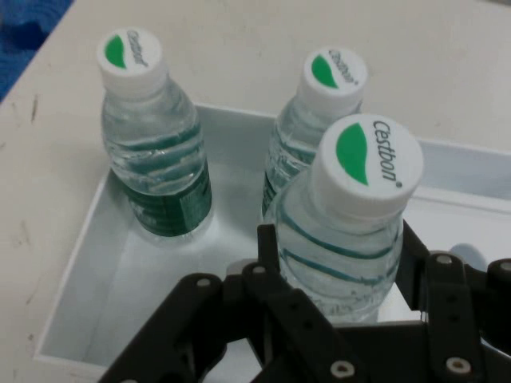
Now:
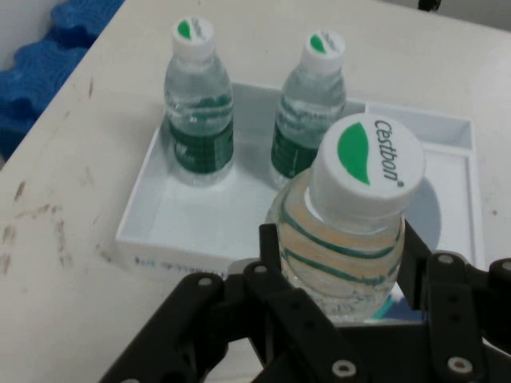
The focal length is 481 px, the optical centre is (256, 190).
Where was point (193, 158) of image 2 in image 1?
[153, 219]
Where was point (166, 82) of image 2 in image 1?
[102, 125]
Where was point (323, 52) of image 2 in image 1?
[332, 85]
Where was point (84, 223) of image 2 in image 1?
[14, 303]
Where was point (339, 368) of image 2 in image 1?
on the gripper
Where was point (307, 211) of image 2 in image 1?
moved
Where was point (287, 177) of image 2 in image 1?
hidden
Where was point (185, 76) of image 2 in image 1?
[126, 120]
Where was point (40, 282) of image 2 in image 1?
out of view
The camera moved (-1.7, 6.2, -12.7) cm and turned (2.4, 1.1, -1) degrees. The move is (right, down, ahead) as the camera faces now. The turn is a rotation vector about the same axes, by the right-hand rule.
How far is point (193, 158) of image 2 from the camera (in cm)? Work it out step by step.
Match in image 1: (153, 219)
Lens distortion: small
Without the rotation = (153, 219) rotated by (-2.4, -1.1, 1) degrees = (142, 238)
Parallax in y = 238 − 158 = 80 px
Pixels from centre = 238 − 190 = 48 px
Depth = (focal length × move down − pixels from centre × move ahead) / parallax = (481 × 6.2 − 48 × (-12.7)) / 80 = (2982.2 − (-609.6)) / 80 = 3591.8 / 80 = 44.9 cm
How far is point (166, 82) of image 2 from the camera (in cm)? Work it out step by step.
Match in image 1: (102, 125)
Lens distortion: small
Without the rotation = (102, 125) rotated by (-2.4, -1.1, 1) degrees = (94, 142)
Parallax in x = 94 − 166 = -72 px
Pixels from centre = 94 − 256 = -162 px
Depth = (focal length × move right − pixels from centre × move ahead) / parallax = (481 × (-1.7) − (-162) × (-12.7)) / (-72) = (-817.7 − 2057.4) / (-72) = -2875.1 / (-72) = 39.9 cm
